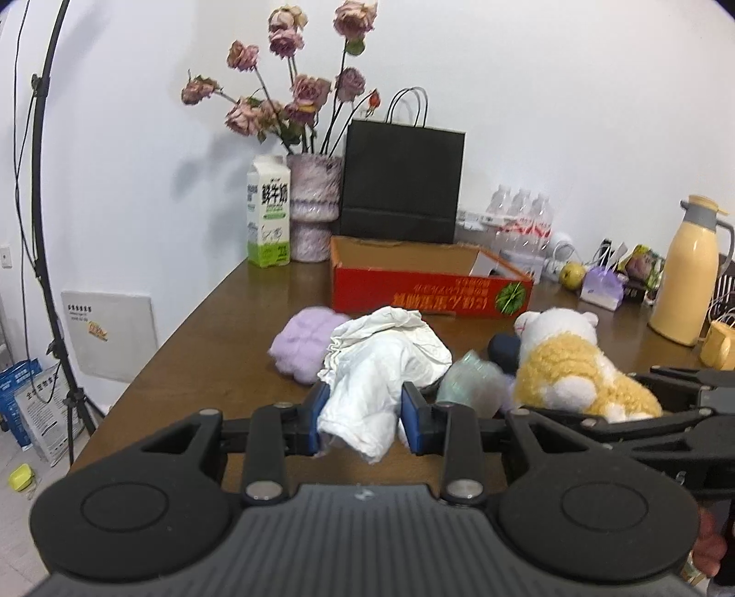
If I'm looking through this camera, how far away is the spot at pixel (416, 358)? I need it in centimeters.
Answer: 16.8cm or so.
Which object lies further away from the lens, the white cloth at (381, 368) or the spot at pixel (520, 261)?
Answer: The spot at pixel (520, 261) is farther.
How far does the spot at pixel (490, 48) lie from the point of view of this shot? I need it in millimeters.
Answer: About 680mm from the camera.
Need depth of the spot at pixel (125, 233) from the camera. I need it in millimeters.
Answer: 824mm from the camera.
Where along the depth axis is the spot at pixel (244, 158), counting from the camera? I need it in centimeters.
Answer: The depth is 78.0cm.
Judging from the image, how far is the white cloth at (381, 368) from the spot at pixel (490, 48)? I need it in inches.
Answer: Roughly 37.4in in a straight line.
